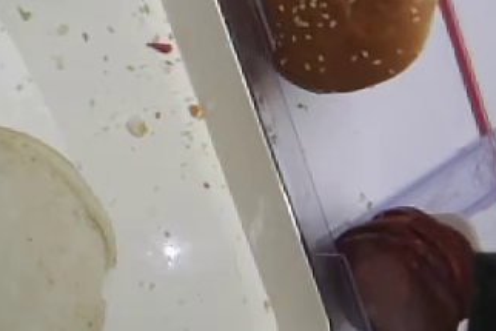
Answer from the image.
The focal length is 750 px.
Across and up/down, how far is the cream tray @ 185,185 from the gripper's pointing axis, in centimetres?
Left: 1.3 centimeters / down: 6.3 centimeters.
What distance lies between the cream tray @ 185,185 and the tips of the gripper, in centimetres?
19.0 centimeters.
